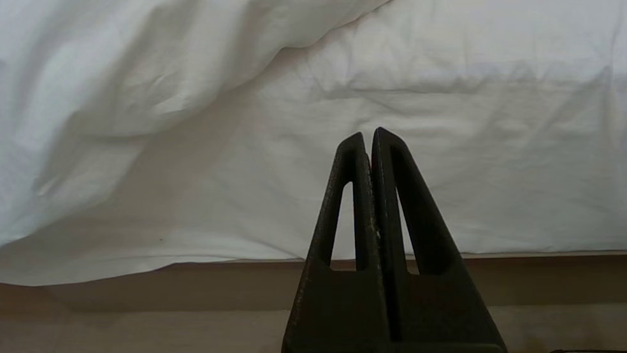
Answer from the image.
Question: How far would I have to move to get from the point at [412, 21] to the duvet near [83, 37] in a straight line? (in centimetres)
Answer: Best guess: 25.5 centimetres.

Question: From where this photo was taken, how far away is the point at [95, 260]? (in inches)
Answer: The point at [95, 260] sits about 19.5 inches away.

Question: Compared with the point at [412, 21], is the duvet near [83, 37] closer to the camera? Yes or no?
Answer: yes

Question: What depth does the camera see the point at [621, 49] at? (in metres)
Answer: The camera is 0.337 metres from the point at [621, 49].

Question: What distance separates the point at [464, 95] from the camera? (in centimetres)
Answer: Its depth is about 35.8 centimetres.

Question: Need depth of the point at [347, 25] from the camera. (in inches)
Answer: The depth is 14.1 inches.

